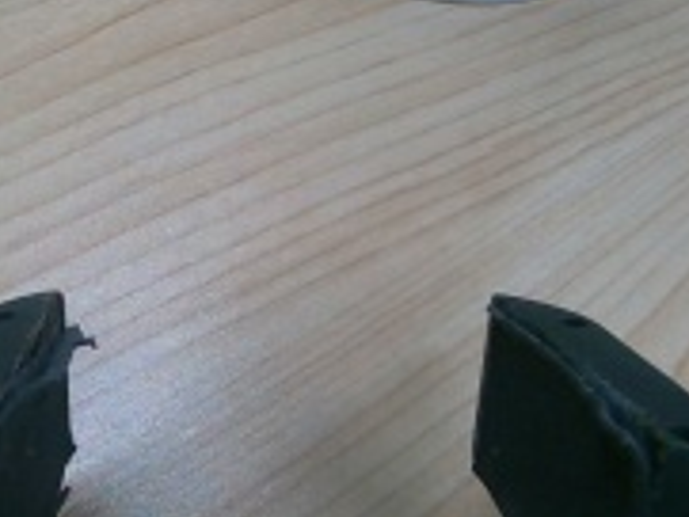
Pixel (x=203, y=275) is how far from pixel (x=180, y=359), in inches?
0.7
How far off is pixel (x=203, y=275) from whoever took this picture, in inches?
5.3
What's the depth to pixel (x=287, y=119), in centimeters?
16.3
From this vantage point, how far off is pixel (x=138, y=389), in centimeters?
12.0
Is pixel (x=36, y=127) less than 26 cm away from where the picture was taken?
Yep.
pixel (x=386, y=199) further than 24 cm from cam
Nope.
